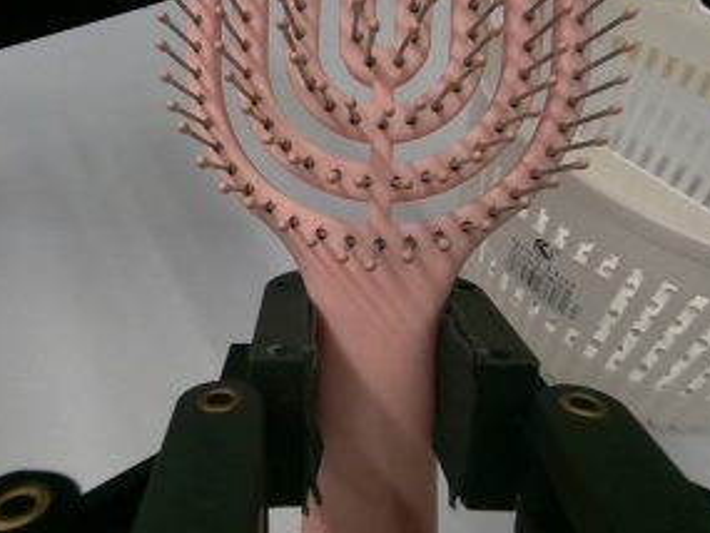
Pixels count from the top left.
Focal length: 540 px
(1) What's the as-the-crow-flies distance from pixel <404, 397> to the handle at pixel <374, 387>? Answer in a sentence.
Solution: That's roughly 0.5 centimetres.
(2) Determine whether pixel <31, 484> or the handle at pixel <374, 387> is closer to the camera. Answer in a sentence.
Solution: Pixel <31, 484> is the nearer one.
(3) Depth-wise, which is further back, pixel <350, 369> or pixel <145, 190>? Answer in a sentence.
Solution: That would be pixel <145, 190>.
(4) So how far away from us is pixel <372, 447> in this picture? Answer in a sentence.
Solution: Pixel <372, 447> sits about 8.8 centimetres away.
